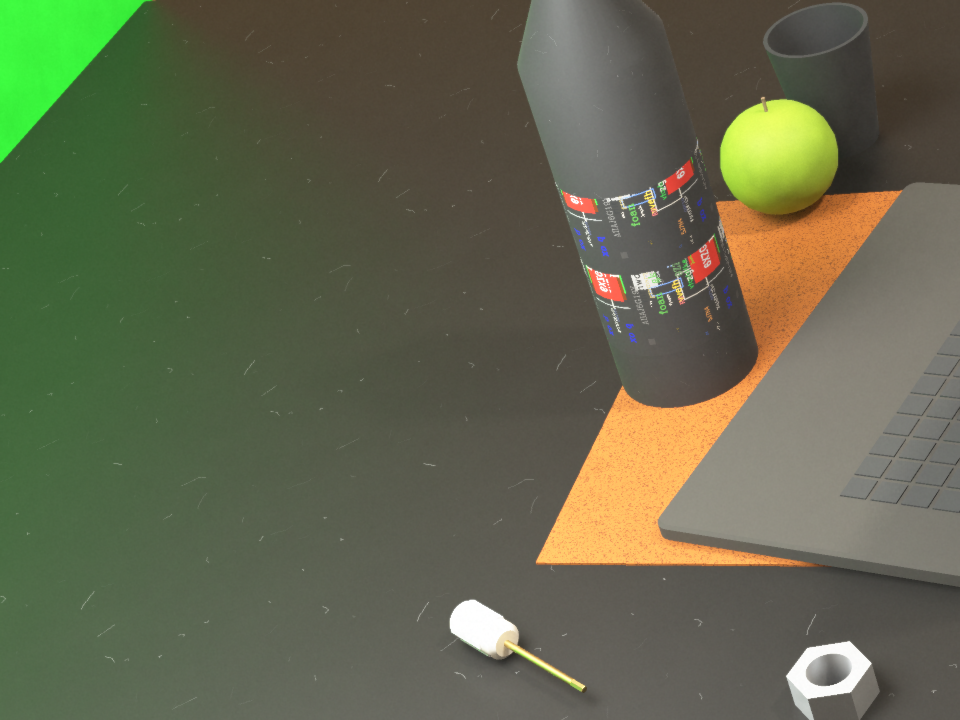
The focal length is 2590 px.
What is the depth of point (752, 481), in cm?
148.3
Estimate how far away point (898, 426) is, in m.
1.482
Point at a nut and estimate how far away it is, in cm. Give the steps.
Position in the image: (827, 672)
Opposite edges: (791, 690), (875, 677)
Apparent size = sqrt((875 - 791)**2 + (690 - 677)**2) = 85 px
True size ~ 4.3 cm
Depth = focal length * true size / apparent size = 2590 * 4.3 / 85 = 131.0 cm
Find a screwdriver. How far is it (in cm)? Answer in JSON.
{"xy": [496, 637], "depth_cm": 142.8}
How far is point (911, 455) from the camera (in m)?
1.457
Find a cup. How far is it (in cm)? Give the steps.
Position in the image: (829, 69)
Opposite edges: (786, 98), (872, 64)
Apparent size = sqrt((872 - 786)**2 + (98 - 64)**2) = 92 px
True size ~ 6.2 cm
Depth = focal length * true size / apparent size = 2590 * 6.2 / 92 = 174.5 cm
